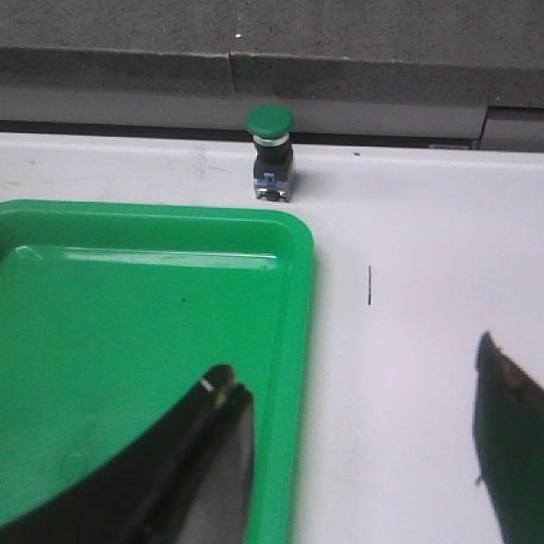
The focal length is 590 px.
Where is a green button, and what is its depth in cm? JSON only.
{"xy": [270, 123], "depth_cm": 46.4}
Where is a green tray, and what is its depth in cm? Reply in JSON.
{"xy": [105, 304], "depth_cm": 43.1}
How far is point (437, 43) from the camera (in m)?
0.51
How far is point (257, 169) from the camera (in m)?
0.49
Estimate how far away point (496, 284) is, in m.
0.46
